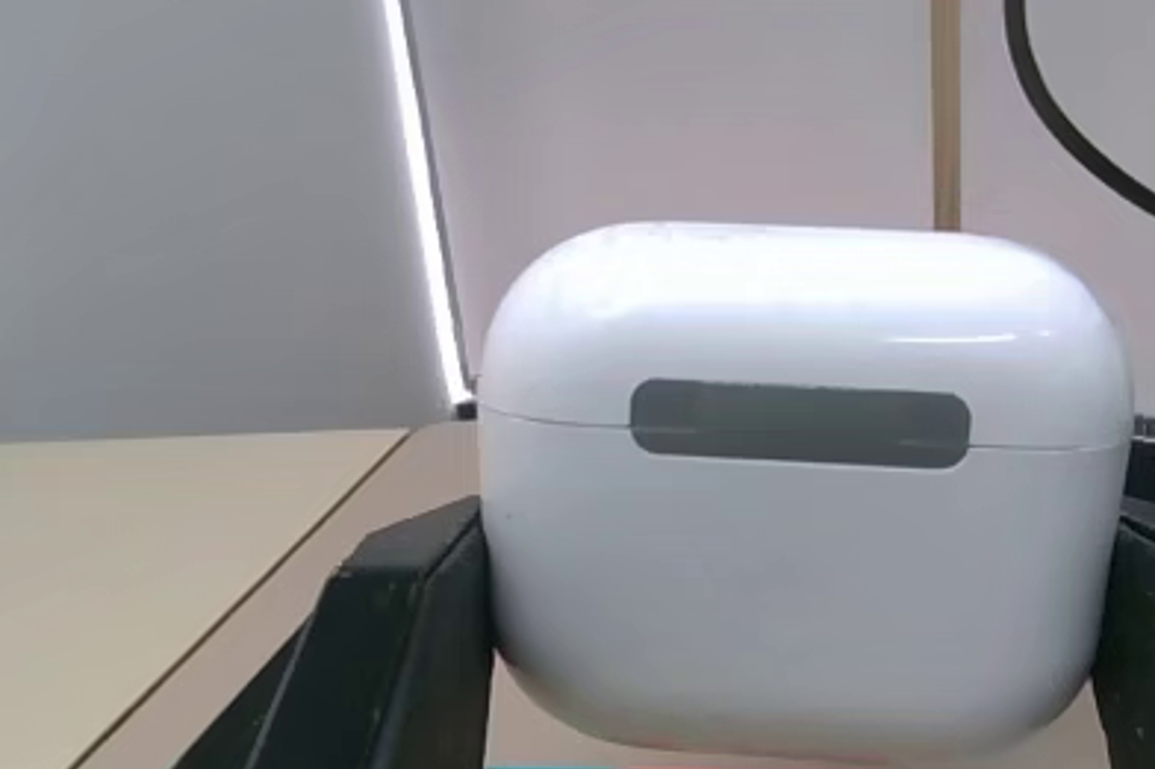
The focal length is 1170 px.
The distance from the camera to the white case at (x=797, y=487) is 3.4 in.
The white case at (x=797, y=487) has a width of 1.9 in.
